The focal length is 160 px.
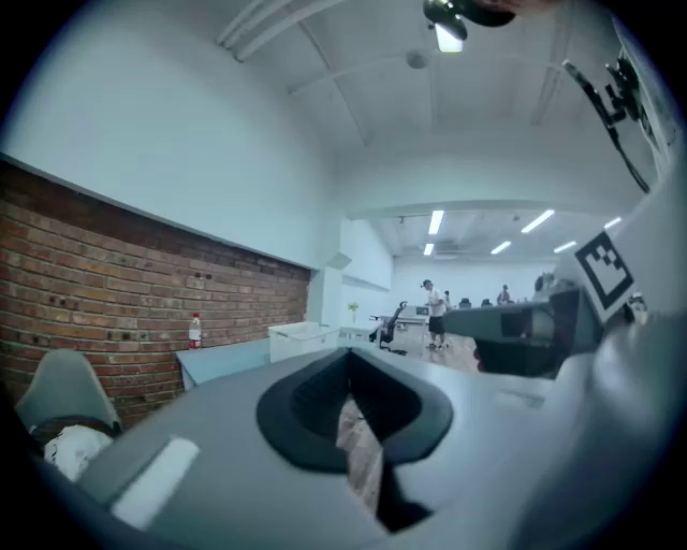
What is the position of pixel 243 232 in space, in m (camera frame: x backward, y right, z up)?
(-0.914, -0.644, 0.225)

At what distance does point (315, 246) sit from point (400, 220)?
271.9 centimetres

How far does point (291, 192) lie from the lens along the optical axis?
51.83 inches

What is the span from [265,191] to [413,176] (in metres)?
1.54

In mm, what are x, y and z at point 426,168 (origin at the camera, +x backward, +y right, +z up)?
(-1561, 930, 1142)

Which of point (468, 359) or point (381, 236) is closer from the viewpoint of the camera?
point (468, 359)

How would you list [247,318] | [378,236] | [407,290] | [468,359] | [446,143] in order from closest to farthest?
[247,318]
[446,143]
[468,359]
[378,236]
[407,290]

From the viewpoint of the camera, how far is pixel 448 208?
5.161 feet

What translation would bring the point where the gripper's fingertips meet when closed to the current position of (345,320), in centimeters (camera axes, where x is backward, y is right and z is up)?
(-227.4, -0.7, -74.4)

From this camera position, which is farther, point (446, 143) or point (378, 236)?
point (378, 236)

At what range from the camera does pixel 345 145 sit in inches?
76.54

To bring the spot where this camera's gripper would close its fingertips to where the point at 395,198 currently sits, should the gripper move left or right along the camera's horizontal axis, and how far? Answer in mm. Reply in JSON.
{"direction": "right", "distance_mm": 547}

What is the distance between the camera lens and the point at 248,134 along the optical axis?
2.785 feet

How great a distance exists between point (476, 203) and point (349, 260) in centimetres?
158.5

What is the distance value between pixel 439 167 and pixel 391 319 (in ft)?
8.59

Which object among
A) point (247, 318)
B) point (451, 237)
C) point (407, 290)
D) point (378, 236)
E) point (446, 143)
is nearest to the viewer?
point (247, 318)

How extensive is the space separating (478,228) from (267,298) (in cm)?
547.5

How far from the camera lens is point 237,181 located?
2.763 ft

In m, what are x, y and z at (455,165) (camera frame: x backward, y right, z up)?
(-1.429, 1.240, 1.147)

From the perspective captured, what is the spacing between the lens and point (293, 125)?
4.118ft

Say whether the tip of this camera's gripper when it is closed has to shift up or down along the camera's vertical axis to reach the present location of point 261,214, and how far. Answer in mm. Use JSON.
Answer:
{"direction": "up", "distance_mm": 434}

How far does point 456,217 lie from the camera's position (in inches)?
141.66

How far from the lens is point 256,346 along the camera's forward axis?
3.260 ft

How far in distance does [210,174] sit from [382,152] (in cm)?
195.9

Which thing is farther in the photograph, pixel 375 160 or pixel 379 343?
pixel 379 343

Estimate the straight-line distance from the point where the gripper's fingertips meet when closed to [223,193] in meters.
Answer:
1.09

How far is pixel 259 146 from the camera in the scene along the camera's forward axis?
3.116ft
